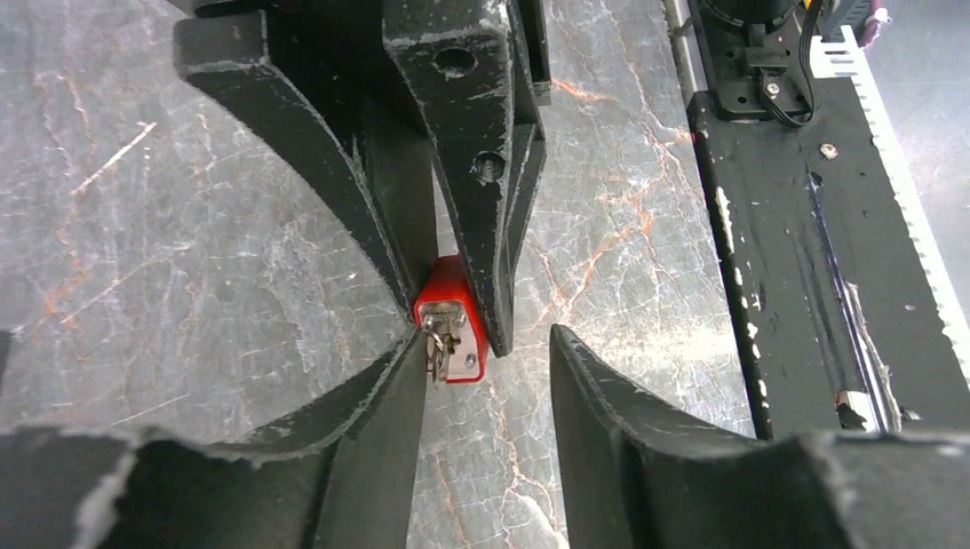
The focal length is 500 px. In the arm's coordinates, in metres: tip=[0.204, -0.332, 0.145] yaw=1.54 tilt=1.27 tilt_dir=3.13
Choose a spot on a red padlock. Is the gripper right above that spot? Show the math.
Red padlock: at (446, 311)
Spot straight below the gripper: (487, 343)
Error right in the picture ≈ -0.012 m
Error up in the picture ≈ 0.008 m
Picture right, in the arm's axes = (cos(yaw), sin(yaw)) = (cos(1.54), sin(1.54)) = (0.031, 1.000)
Picture up, in the arm's axes = (-sin(yaw), cos(yaw)) = (-1.000, 0.031)
Move = error right * picture right + error up * picture up = -0.012 * (0.031, 1.000) + 0.008 * (-1.000, 0.031) = (-0.008, -0.012) m
Target = tip + move = (0.204, -0.332) + (-0.008, -0.012) = (0.196, -0.344) m
Distance to move = sqrt((-0.008)^2 + (-0.012)^2) = 0.014 m
Lined up (within 0.02 m)? 0.014 < 0.02, so yes
